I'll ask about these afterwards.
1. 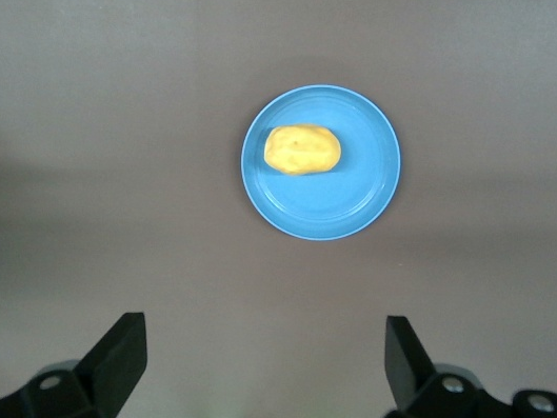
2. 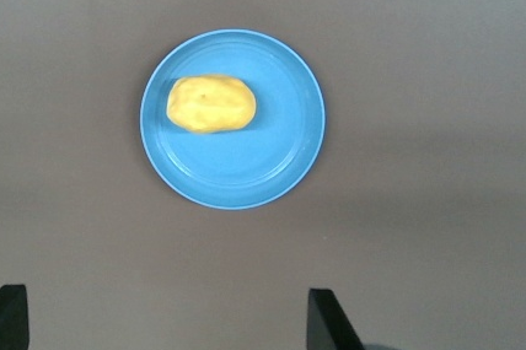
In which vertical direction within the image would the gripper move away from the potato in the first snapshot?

down

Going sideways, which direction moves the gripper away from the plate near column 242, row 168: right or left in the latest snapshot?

left

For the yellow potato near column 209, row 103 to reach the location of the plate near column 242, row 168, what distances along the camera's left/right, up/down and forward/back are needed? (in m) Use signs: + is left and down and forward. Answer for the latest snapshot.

(-0.039, 0.072, 0.069)

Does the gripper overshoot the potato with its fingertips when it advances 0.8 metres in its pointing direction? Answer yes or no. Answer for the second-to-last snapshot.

Yes.

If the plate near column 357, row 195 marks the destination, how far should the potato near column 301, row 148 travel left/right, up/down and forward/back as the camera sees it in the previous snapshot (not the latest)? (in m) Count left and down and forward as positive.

(-0.075, 0.057, 0.066)

